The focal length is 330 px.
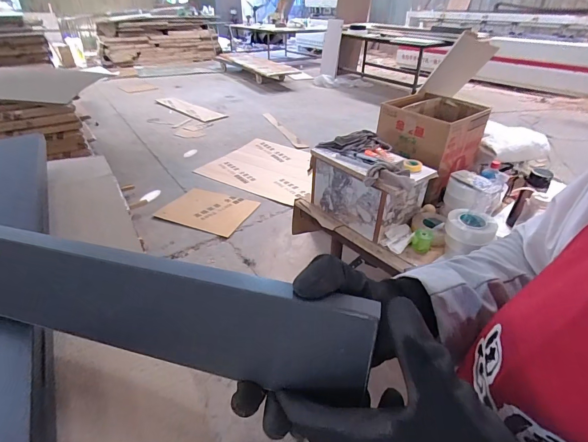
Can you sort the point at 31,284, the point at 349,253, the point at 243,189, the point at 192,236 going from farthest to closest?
the point at 243,189, the point at 192,236, the point at 349,253, the point at 31,284

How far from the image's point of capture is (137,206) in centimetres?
221.5

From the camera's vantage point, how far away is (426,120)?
1243mm

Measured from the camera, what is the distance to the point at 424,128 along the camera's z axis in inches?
49.82

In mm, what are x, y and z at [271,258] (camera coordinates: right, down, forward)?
(-131, 217, 1942)

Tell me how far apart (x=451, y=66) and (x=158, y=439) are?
176.7 centimetres

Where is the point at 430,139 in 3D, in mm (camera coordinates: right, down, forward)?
(525, -314, 1282)

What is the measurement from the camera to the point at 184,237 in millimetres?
2063

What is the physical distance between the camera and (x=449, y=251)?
44.10 inches

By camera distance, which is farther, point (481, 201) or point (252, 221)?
point (252, 221)

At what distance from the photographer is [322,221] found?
1274mm

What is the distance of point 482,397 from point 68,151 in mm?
2894

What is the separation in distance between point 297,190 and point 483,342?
2.40 meters

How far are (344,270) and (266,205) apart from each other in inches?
87.35

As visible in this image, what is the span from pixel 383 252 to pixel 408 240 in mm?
100

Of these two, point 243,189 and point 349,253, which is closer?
point 349,253

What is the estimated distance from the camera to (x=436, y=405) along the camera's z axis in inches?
6.36

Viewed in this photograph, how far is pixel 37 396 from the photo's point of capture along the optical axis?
245mm

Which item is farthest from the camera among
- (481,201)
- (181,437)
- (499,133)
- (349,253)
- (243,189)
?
(243,189)

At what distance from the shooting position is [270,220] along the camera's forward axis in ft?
7.42

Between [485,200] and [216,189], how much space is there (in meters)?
1.95

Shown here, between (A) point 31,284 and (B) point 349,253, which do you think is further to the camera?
(B) point 349,253

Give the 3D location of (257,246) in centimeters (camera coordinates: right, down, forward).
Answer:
(-22.1, 15.6, 202.6)
